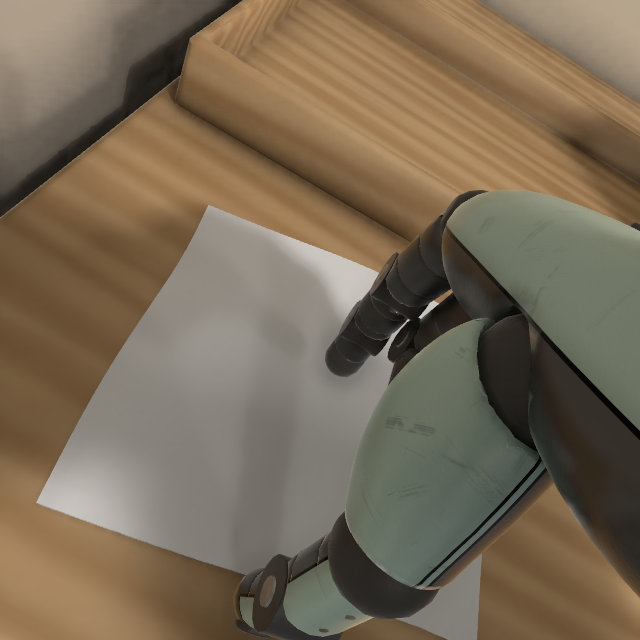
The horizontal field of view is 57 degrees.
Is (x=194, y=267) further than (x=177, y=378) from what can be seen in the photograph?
Yes

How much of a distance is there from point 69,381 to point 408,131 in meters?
0.241

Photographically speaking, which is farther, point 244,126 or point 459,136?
point 459,136

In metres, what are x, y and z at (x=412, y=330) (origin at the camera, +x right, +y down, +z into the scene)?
(0.028, 0.003, 0.179)

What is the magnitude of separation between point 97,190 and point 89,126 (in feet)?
0.325

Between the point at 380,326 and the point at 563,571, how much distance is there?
0.116 m

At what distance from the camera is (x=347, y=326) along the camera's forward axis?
19.6 centimetres

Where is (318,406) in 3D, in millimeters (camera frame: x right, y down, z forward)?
(-1, 31, 213)

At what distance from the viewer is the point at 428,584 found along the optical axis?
0.331 ft

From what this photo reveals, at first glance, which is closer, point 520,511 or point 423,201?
point 520,511

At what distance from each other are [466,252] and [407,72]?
0.312 metres

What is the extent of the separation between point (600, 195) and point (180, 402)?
0.327 m

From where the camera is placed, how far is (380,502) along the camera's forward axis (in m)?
0.098

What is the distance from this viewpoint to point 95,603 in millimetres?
151

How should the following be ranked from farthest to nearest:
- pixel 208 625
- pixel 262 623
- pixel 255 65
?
1. pixel 255 65
2. pixel 208 625
3. pixel 262 623

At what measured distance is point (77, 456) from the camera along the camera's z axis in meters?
0.169

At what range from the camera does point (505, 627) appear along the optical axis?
192 millimetres

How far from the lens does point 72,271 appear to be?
20.5cm

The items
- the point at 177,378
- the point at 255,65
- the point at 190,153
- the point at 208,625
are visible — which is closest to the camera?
the point at 208,625

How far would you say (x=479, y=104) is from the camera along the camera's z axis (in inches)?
15.77

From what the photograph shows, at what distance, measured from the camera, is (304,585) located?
120mm

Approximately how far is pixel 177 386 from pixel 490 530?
0.413 feet

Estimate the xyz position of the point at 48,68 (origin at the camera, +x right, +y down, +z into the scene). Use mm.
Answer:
(-113, -105, 246)
